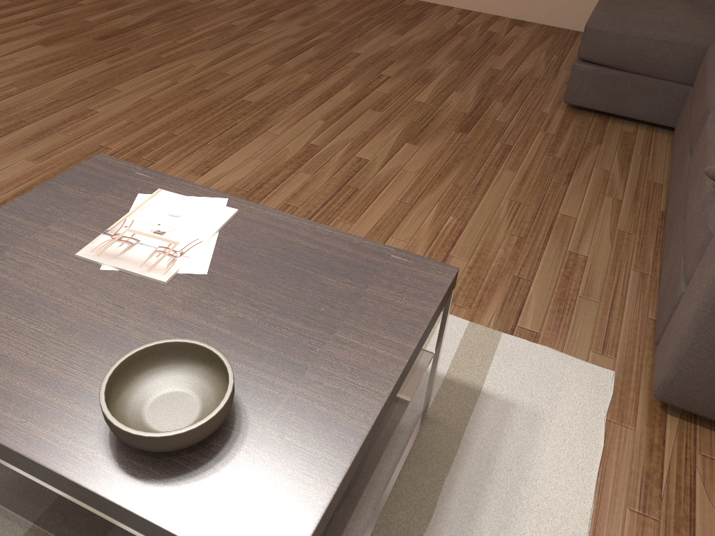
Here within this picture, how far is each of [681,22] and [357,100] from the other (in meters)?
1.85

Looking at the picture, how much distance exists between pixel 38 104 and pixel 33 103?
31 mm

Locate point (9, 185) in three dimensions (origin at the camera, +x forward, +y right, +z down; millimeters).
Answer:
(2677, -1505, -358)

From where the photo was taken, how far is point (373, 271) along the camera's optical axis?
1.47 meters

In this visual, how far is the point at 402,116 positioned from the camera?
11.7ft

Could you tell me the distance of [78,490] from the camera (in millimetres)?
989

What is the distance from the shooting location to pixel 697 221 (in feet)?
6.56

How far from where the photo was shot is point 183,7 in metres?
4.92

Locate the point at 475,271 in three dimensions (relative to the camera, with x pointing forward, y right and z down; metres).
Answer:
(2.43, 0.47, 0.01)

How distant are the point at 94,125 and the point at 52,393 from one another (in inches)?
95.1

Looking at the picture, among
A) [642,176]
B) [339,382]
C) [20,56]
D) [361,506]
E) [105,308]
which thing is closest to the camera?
[339,382]

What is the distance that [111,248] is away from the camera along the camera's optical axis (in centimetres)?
145

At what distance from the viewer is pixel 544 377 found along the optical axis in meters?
1.99

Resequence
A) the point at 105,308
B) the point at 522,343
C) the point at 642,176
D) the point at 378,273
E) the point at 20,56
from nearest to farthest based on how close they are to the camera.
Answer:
the point at 105,308 < the point at 378,273 < the point at 522,343 < the point at 642,176 < the point at 20,56

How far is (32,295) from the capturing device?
1313 millimetres

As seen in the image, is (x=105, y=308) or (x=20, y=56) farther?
(x=20, y=56)

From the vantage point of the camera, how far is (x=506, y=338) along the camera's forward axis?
2.12 m

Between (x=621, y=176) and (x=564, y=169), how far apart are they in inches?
11.2

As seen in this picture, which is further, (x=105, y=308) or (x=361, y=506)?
(x=361, y=506)

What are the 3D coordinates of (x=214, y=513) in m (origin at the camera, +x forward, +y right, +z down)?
(0.95, -0.22, 0.38)

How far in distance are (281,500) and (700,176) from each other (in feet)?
6.36

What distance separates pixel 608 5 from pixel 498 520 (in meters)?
3.27

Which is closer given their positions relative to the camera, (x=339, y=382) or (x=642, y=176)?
(x=339, y=382)
